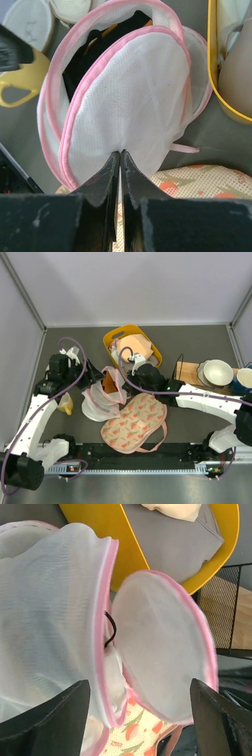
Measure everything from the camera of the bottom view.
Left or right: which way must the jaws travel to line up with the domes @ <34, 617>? left
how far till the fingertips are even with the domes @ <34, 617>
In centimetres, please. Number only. 5.4
